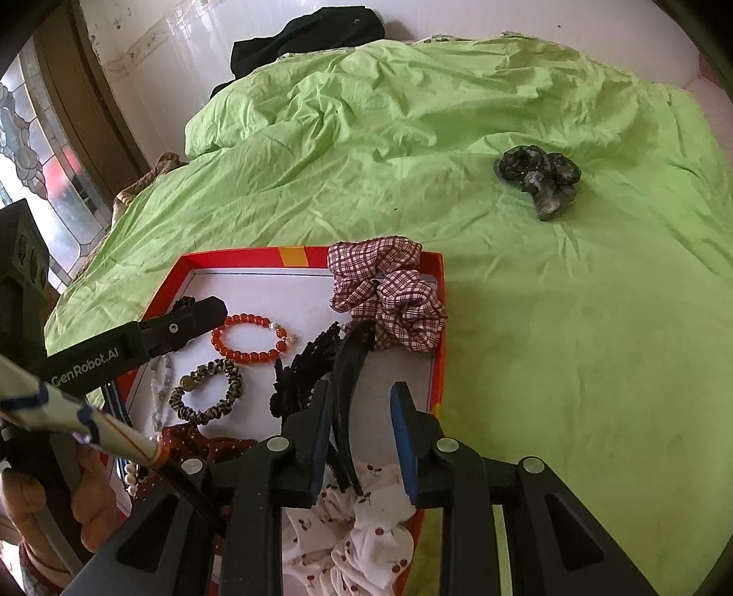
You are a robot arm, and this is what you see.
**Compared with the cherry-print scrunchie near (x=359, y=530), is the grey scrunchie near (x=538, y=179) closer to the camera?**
no

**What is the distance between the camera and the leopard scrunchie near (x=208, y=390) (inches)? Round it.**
about 7 inches

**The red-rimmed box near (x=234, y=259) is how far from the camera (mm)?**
about 257 millimetres

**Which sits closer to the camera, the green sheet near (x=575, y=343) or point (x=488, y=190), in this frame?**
the green sheet near (x=575, y=343)

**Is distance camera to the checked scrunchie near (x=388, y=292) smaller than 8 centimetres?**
no

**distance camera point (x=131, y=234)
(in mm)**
about 380 millimetres

